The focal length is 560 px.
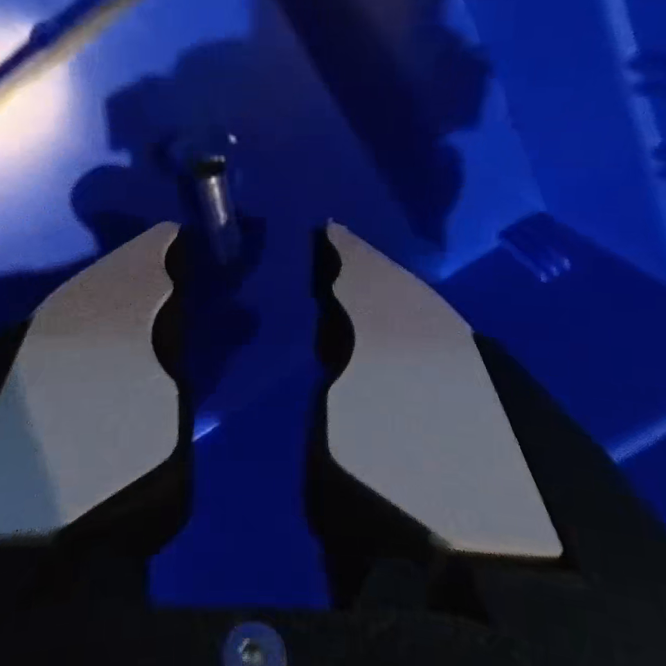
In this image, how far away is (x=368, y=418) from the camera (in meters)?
0.079

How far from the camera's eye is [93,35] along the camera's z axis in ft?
0.396

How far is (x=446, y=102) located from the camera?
0.525ft

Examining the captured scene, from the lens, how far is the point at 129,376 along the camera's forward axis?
3.12 inches

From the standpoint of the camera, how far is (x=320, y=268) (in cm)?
11.8

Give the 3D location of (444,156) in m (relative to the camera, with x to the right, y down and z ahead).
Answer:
(0.033, -0.055, 0.170)

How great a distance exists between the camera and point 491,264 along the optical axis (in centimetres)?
19.3

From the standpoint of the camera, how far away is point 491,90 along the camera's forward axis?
16.2cm

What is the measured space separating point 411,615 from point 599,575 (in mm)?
23

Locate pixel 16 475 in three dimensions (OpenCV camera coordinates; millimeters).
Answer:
(-38, 17, 65)

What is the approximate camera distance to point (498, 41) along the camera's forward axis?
5.70 inches

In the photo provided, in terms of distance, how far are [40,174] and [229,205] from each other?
0.052 m

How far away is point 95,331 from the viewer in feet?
0.280

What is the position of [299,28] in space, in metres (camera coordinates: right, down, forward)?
(-0.009, -0.080, 0.135)
